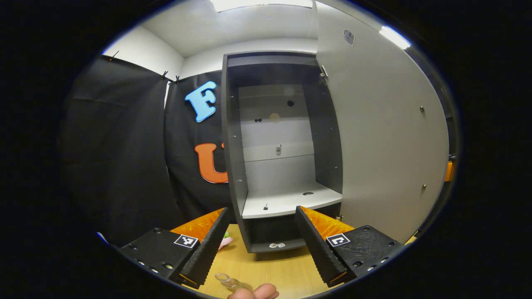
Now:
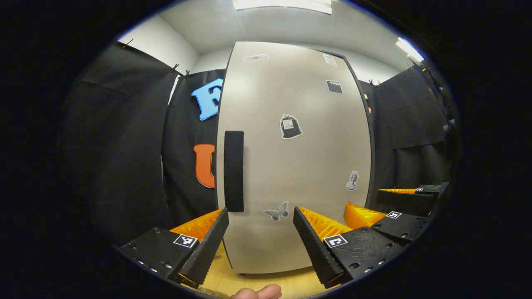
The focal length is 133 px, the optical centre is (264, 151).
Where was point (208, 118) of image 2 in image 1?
[204, 119]
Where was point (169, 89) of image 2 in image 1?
[162, 96]
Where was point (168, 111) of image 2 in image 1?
[165, 118]
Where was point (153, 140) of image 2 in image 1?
[155, 146]
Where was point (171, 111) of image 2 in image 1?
[168, 117]
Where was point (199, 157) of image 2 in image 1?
[201, 156]
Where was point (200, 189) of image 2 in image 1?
[207, 186]
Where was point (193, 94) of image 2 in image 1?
[187, 98]
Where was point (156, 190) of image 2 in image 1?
[165, 193]
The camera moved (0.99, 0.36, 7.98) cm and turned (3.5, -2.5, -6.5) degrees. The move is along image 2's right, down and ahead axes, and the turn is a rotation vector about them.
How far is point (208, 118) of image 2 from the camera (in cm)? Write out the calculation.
Same point in image 1: (204, 119)
Lens distortion: too large to triangulate
Estimated depth ≈ 74.3 cm
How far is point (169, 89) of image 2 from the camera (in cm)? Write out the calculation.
Same point in image 1: (162, 96)
Lens distortion: too large to triangulate
Estimated depth ≈ 65.1 cm
